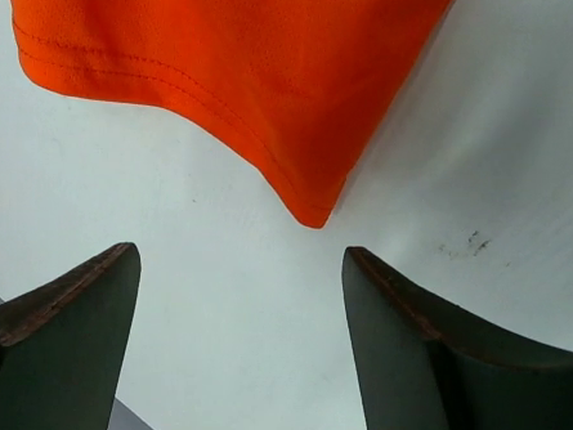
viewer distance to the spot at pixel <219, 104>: 7.1 inches.
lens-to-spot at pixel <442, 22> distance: 5.5 inches.
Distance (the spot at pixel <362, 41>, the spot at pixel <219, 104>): 2.5 inches.
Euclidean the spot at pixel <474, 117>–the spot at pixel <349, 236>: 2.5 inches.
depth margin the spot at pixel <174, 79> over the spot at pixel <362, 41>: 1.7 inches.
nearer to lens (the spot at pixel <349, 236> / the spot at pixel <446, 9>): The spot at pixel <446, 9>.
